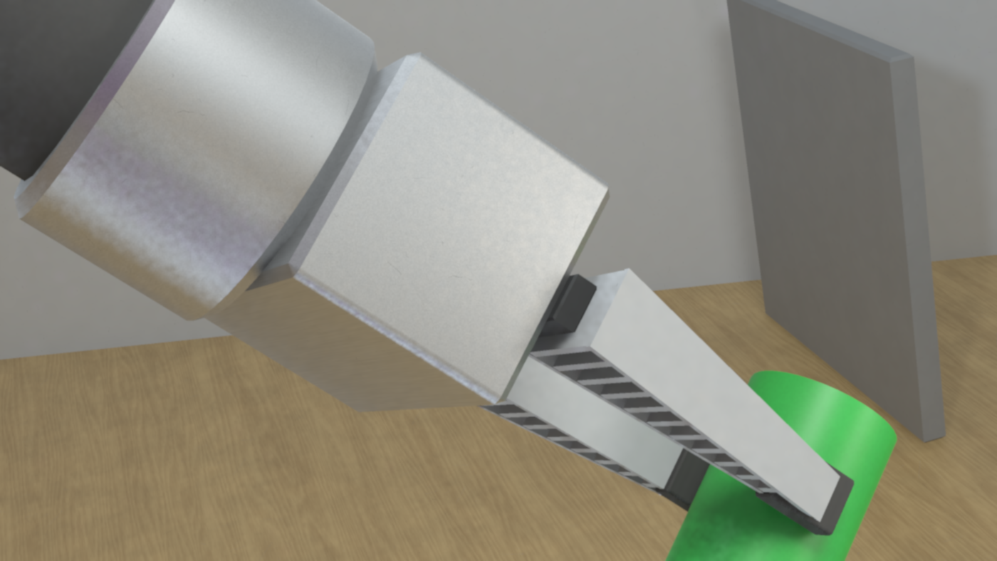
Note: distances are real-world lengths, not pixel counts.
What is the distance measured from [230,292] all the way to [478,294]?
5.1 cm

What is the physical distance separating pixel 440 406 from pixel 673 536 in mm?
1677

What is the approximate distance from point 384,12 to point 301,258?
7.529 ft

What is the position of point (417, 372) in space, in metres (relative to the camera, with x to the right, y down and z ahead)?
(-0.017, 0.019, 0.356)

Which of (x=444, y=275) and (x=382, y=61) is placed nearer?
(x=444, y=275)

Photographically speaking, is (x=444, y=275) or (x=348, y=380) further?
(x=348, y=380)

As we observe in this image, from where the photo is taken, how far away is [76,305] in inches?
112.56

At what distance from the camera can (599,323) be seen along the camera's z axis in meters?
0.35

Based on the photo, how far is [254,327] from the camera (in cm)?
39.2

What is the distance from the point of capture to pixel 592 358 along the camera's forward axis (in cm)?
35.9

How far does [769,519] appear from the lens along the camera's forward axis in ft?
1.32

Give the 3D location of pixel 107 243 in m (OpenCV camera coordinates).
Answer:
(-0.080, -0.007, 0.348)

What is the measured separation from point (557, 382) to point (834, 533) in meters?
0.08

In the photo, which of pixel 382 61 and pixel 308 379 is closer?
pixel 308 379

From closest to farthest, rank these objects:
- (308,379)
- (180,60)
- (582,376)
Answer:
(180,60) < (582,376) < (308,379)

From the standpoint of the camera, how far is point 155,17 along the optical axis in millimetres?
333

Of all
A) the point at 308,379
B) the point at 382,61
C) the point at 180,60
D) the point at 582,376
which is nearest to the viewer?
the point at 180,60

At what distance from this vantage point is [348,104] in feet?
1.14

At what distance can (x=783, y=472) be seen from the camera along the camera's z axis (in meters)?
0.39

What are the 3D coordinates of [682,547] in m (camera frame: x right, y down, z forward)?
(0.044, 0.064, 0.411)

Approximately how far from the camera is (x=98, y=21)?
333 millimetres

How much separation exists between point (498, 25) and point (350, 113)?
2254 mm

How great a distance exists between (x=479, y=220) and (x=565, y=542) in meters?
1.73
